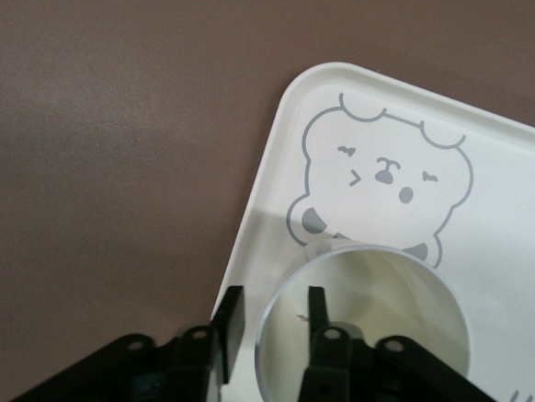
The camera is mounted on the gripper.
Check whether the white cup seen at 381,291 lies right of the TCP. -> Yes
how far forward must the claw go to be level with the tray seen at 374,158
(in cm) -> About 4.9 centimeters.
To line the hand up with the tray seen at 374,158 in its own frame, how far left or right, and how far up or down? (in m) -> You'd move 0.055 meters to the right and 0.074 meters up.
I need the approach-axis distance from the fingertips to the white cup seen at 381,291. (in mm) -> Around 30 millimeters to go.
